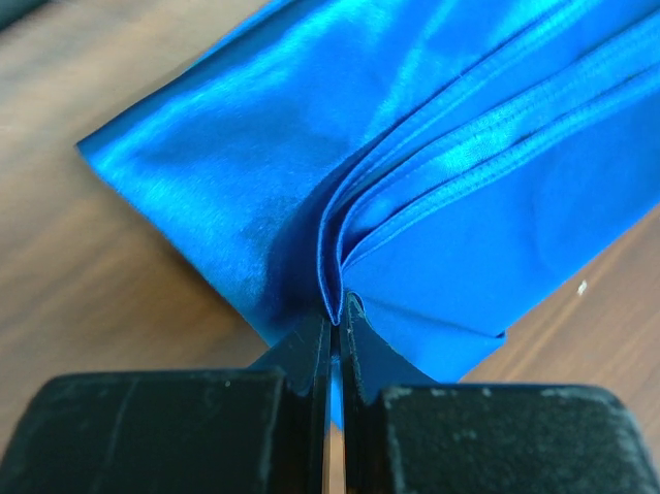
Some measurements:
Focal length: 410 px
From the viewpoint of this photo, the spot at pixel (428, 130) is 15 cm away.
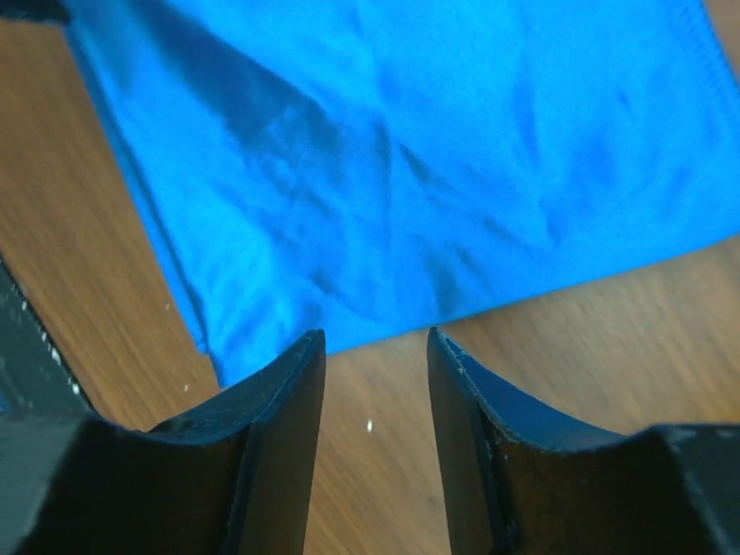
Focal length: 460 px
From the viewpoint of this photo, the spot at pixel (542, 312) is 21 cm away.
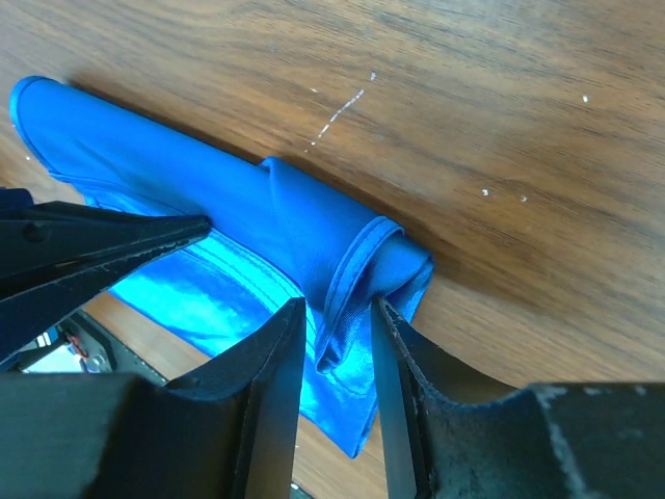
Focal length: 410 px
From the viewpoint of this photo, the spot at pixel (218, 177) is 18 cm away.
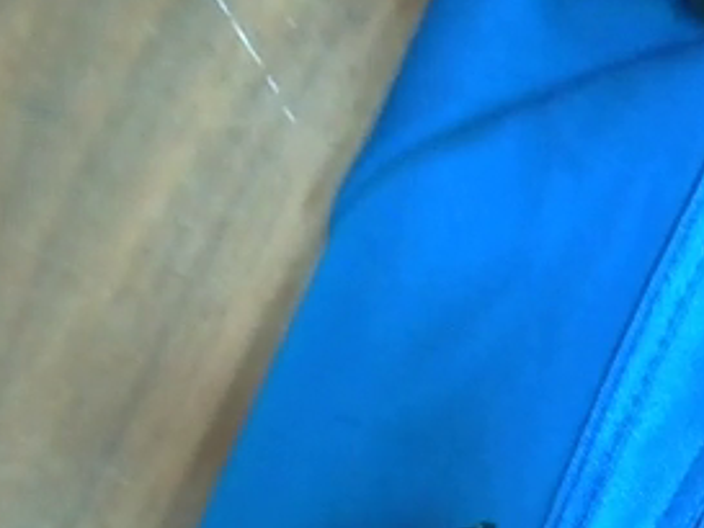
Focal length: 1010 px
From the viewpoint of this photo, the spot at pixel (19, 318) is 17 cm away.
